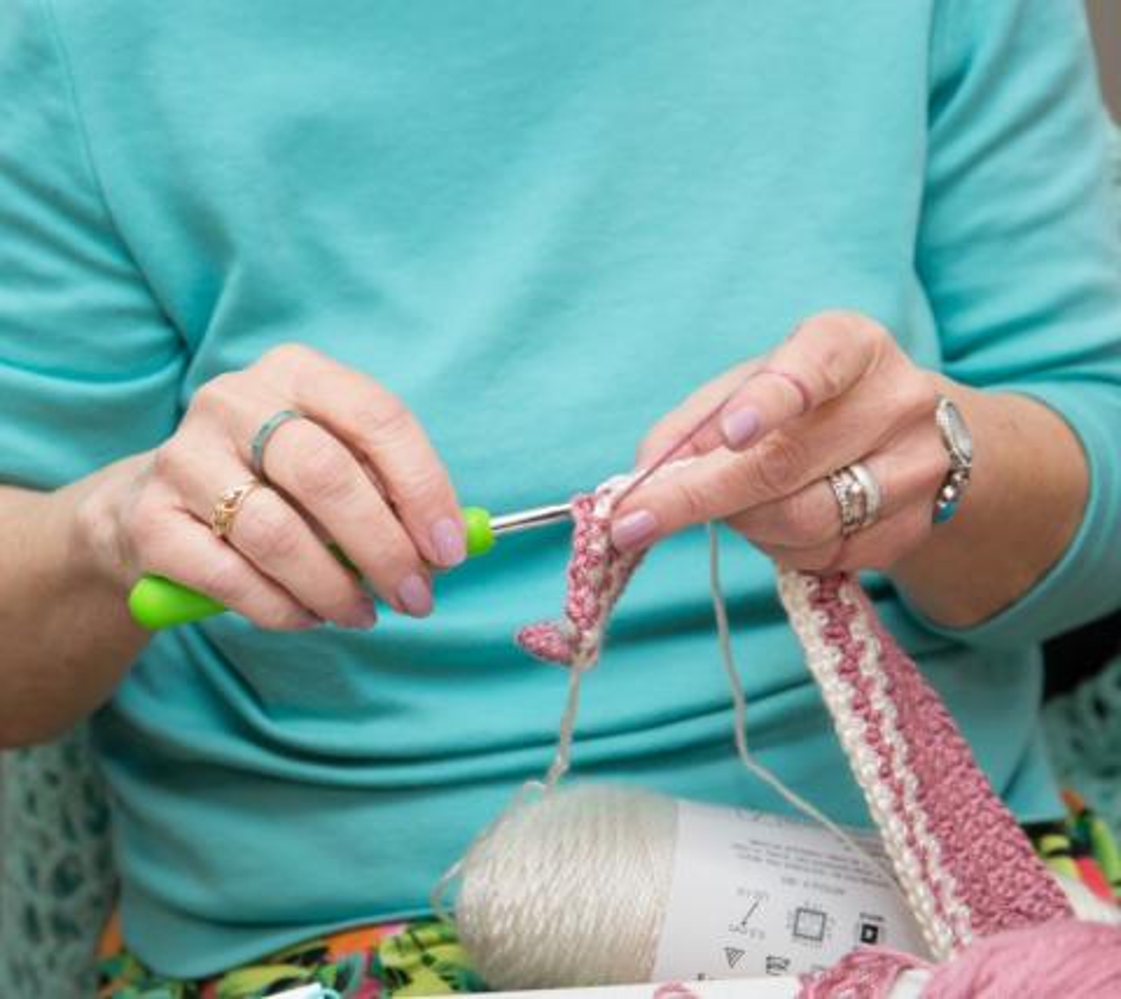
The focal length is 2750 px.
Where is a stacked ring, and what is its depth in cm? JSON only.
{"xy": [855, 498], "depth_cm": 81.2}
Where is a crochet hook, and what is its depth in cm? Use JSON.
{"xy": [199, 605], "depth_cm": 80.2}
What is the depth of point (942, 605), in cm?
93.7
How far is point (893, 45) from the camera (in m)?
0.95
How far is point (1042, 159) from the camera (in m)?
0.97
